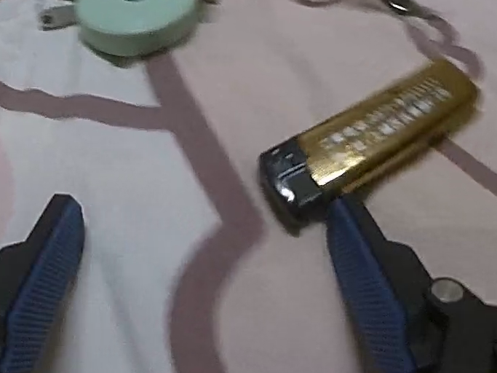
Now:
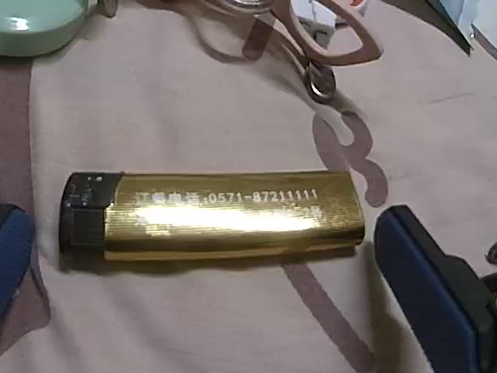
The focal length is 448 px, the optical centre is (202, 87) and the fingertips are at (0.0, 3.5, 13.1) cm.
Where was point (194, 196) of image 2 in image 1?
[360, 123]
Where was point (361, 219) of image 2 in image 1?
[471, 87]
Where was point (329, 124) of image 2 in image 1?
[418, 28]
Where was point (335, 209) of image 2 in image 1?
[449, 85]
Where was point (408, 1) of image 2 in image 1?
out of view
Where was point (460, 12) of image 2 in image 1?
out of view
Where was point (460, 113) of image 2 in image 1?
out of view
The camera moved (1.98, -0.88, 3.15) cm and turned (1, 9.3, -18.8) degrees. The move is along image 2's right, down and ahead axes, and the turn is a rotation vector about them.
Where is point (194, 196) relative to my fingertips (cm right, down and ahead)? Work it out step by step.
In image 1: (360, 123)
Lens distortion: too large to triangulate
Estimated depth ~ 10.8 cm
Right of the camera = (x - centre x) * depth / focal length = (194 - 202) * 10.8 / 448 = -0.2 cm
Down from the camera = (y - centre y) * depth / focal length = (196 - 87) * 10.8 / 448 = 2.6 cm
From the fingertips = (right, down, depth) - fingertips = (-0.2, 2.6, 10.8) - (0.0, 3.5, 13.1) = (-0.2, -0.9, -2.3) cm
Between the fingers? maybe
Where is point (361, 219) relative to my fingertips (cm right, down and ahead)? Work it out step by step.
In image 1: (471, 87)
Lens distortion: large, but it has little effect on this depth
With the camera's turn undone = (471, 87) rotated by (-1, -9.3, 18.8) degrees = (367, 163)
Parallax in y = 163 - 219 = -56 px
Pixels from centre = 163 - 87 = 76 px
Depth = (focal length * move down - pixels from centre * move ahead) / parallax = (448 * (-0.88) - 76 * 3.15) / (-56) = (-394.24 - 239.4) / (-56) = -633.64 / (-56) = 11.3 cm
Right of the camera ~ 4.3 cm
Down from the camera ~ 3.6 cm
From the fingertips = (right, down, depth) - fingertips = (4.3, 3.6, 11.3) - (0.0, 3.5, 13.1) = (4.3, 0.1, -1.8) cm
Between the fingers? maybe
